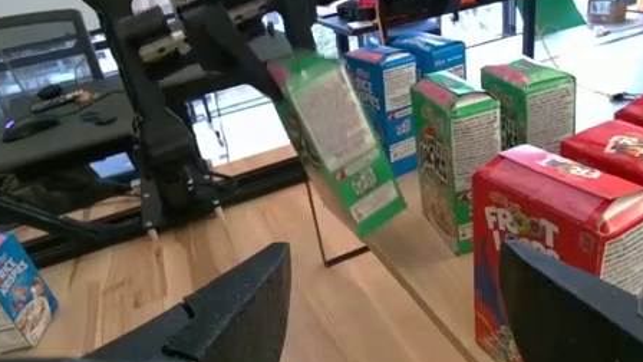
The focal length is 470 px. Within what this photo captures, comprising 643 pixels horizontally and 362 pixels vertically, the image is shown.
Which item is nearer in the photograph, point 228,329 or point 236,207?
point 228,329

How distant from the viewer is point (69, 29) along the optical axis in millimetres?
1588

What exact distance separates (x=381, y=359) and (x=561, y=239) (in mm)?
320

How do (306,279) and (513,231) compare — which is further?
(306,279)

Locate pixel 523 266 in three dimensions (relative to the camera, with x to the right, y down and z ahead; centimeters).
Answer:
(4.0, 1.7, 8.8)

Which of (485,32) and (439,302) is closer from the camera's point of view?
(439,302)

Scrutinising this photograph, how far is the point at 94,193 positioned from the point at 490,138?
35.55 inches

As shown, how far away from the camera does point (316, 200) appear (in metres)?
0.772

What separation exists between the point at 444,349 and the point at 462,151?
0.241 meters

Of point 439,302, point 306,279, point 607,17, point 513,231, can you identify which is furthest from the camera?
point 607,17

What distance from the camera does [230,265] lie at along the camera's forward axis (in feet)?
2.160

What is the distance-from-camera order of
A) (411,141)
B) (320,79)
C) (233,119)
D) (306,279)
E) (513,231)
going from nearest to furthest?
(513,231)
(320,79)
(411,141)
(306,279)
(233,119)

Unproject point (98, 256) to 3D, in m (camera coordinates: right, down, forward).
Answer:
(-0.342, 0.116, 0.741)

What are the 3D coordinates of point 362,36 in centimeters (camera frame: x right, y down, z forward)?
(21.4, -74.2, 238.8)

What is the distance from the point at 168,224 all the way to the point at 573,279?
75.9cm

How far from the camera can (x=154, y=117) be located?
0.698m

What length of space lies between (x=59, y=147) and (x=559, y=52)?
374.0 cm

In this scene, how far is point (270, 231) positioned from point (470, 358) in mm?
465

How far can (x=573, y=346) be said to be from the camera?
0.072 meters

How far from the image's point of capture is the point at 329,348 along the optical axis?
1.622 feet

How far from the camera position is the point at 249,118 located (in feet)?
11.642

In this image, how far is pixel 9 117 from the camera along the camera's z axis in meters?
1.283

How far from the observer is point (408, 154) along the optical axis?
47.5cm
